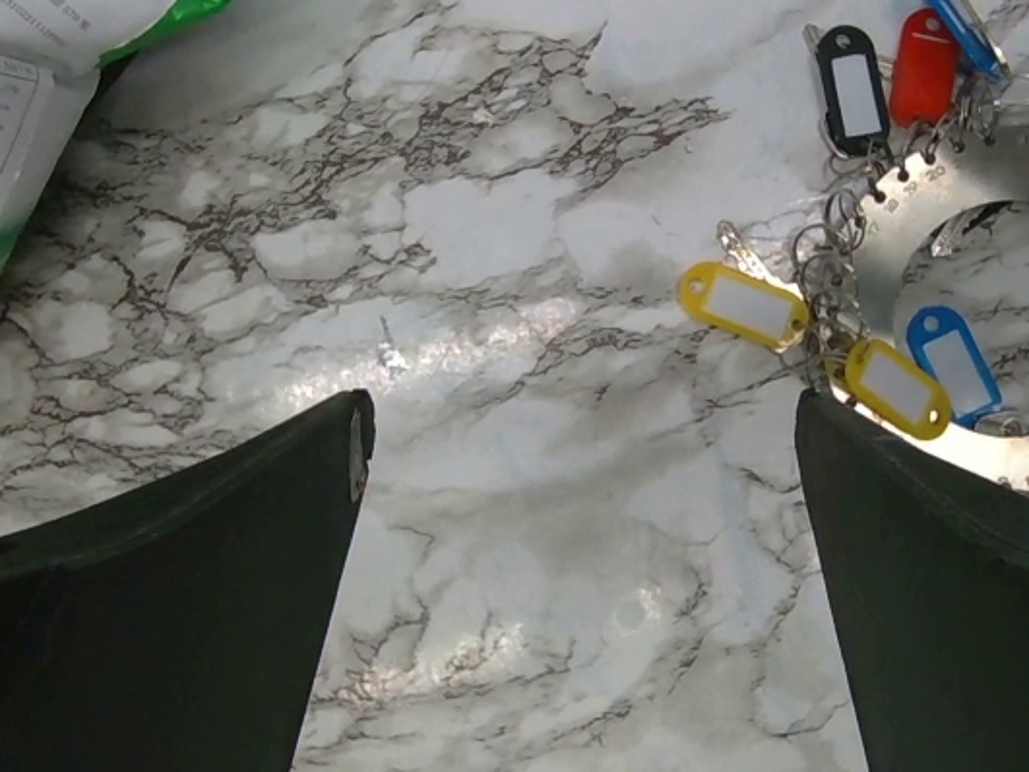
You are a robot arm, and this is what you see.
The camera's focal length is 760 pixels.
**Question:** Horizontally in the image, is the yellow tag located at (717,295) on the left or the right of the round metal plate located at (1024,165)?
**Answer:** left

**Question:** In terms of the image's left and right, which way does the red tag located at (925,68) go to reach the yellow tag located at (717,295)?
**Answer:** left

**Question:** Is the yellow tag located at (717,295) less than 1.5 inches in width? Reply YES or NO.
**Answer:** YES

**Question:** Toward the yellow tag located at (717,295), does the red tag located at (925,68) need to move up or down in the image?
**Answer:** down

